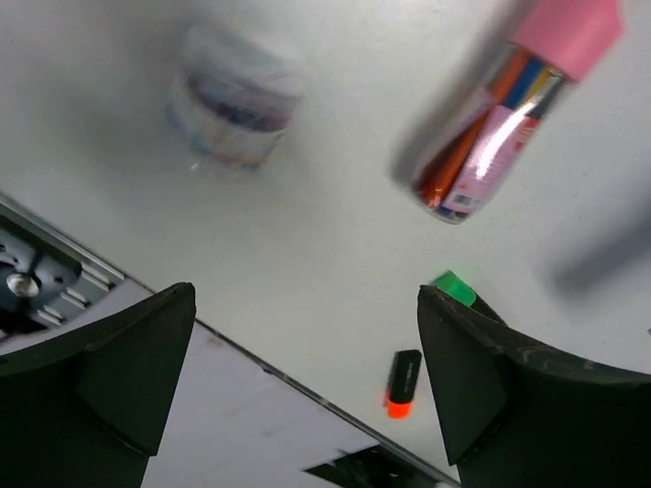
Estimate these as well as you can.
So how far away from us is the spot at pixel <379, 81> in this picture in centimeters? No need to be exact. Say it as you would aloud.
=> Twenty-two centimetres
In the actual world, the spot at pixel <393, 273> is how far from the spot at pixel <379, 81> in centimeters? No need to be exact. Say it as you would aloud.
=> Fifteen centimetres
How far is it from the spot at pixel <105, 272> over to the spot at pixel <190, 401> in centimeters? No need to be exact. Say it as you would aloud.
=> Eighteen centimetres
